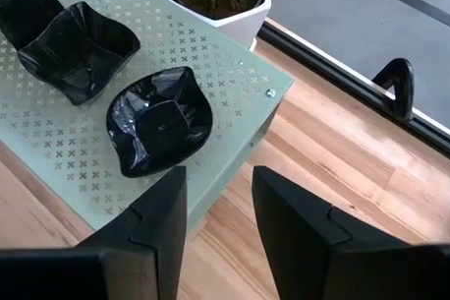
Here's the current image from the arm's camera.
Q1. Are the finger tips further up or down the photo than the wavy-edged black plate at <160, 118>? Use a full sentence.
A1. In the photo, the finger tips appear further down.

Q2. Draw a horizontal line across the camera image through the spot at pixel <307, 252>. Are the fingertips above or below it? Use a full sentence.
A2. In the camera image, the fingertips are above the spot at pixel <307, 252>.

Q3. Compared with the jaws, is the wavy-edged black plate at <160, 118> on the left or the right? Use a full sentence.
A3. Compared with the jaws, the wavy-edged black plate at <160, 118> is off to the left.

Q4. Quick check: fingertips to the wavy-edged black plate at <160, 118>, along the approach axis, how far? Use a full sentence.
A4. The axial distance from the jaws to the wavy-edged black plate at <160, 118> is 162 millimetres.

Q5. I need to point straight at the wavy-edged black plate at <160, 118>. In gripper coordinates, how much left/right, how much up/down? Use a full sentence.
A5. The gripper should go 39 millimetres to the left and 37 millimetres down.

